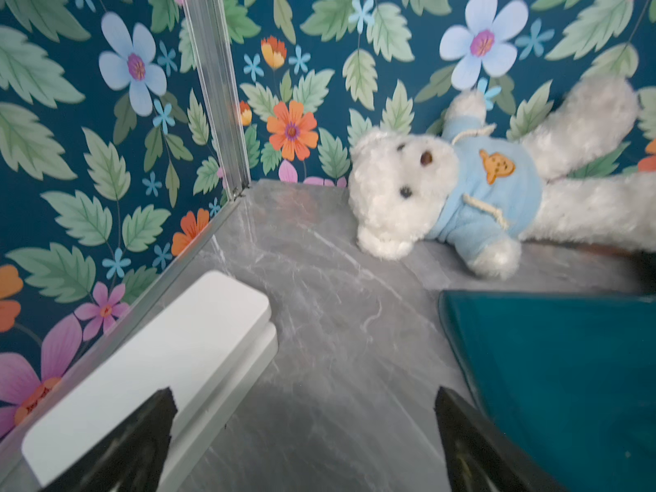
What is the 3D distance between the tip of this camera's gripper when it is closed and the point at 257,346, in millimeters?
118

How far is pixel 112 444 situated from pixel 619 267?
0.438 m

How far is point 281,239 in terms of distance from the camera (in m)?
0.355

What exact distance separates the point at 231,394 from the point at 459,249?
245 millimetres

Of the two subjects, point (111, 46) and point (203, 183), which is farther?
point (203, 183)

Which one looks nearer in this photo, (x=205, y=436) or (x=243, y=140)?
(x=205, y=436)

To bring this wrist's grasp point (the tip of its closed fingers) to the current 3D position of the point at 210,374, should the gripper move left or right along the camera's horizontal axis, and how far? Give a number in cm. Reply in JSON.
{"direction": "left", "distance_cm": 6.6}

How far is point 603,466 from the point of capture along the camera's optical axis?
176 mm

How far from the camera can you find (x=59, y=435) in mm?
134

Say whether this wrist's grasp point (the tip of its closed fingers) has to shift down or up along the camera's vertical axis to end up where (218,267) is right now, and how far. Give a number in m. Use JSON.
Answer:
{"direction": "up", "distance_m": 0.027}

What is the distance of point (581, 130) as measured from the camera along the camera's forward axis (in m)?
0.295

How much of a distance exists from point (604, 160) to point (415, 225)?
292 millimetres

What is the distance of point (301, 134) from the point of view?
43.7 cm

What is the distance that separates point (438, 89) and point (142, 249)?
1.378 feet

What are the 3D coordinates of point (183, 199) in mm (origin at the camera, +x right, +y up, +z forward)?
(-205, 62, 375)

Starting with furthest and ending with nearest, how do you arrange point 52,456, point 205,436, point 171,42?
point 171,42
point 205,436
point 52,456

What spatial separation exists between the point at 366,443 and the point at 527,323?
16.4cm

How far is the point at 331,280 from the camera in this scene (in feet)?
0.970

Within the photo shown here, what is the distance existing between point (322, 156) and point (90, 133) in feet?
0.973

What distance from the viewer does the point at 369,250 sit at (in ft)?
1.039

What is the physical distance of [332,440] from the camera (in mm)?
186

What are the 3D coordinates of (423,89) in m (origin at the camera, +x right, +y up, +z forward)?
(0.125, 0.194, 0.371)

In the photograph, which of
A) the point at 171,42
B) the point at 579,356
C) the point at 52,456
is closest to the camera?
the point at 52,456

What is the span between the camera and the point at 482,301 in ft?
0.818

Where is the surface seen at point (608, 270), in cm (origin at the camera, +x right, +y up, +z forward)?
(29.6, -2.4, 30.7)

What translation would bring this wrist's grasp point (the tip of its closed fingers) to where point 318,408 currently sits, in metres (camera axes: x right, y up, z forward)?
(-0.002, -0.061, 0.105)

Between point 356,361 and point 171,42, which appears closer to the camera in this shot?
point 356,361
